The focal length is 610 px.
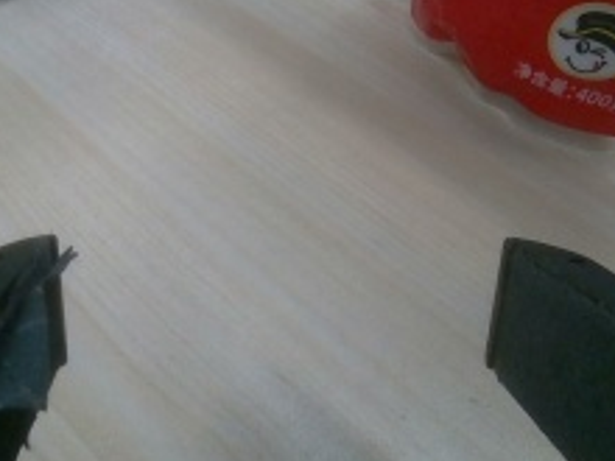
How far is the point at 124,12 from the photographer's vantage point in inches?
8.47

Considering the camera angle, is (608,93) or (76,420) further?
(608,93)

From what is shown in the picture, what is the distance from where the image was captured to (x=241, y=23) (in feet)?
0.716

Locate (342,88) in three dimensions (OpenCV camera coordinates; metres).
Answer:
(0.011, -0.048, 0.206)

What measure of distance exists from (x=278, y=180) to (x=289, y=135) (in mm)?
18

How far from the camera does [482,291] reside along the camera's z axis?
17.0 centimetres

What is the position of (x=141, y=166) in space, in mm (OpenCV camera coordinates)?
(-50, -19, 176)

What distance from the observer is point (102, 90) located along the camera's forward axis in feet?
0.627

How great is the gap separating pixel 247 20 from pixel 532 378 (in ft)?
0.553

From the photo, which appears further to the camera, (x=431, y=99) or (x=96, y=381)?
(x=431, y=99)

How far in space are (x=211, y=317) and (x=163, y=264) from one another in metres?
0.020

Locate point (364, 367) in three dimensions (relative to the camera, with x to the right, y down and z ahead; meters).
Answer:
(0.013, 0.033, 0.150)

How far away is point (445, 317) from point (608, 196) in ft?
0.224

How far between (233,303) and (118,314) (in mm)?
29

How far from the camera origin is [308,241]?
0.171 metres

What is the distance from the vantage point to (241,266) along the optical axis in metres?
0.163

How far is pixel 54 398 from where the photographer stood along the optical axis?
0.132m

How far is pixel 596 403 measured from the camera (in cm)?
8.1

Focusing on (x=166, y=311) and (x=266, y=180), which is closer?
(x=166, y=311)

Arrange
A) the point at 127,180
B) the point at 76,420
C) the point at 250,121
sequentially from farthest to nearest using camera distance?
the point at 250,121 > the point at 127,180 > the point at 76,420

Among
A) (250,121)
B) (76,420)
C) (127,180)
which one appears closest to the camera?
(76,420)

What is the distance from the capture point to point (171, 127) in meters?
0.187

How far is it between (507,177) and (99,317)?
12.6 cm
